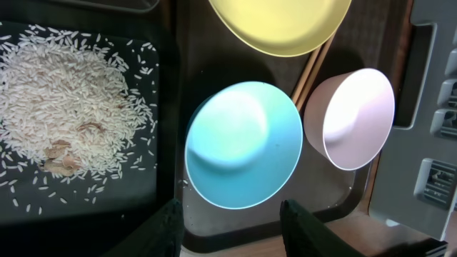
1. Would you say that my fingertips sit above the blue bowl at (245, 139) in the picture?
no
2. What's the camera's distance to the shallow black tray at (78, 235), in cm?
20.2
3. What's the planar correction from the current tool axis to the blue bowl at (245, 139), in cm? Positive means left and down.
(-1.7, 5.1)
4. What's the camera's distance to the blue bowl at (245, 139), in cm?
25.6
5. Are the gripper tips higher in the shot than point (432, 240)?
yes
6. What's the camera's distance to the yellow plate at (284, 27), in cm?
24.7
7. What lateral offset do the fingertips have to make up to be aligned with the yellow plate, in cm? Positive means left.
-5.8
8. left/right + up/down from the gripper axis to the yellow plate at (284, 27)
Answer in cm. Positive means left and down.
(-5.8, -6.1)
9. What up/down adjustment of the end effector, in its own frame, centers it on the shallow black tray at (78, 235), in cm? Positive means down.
10.1
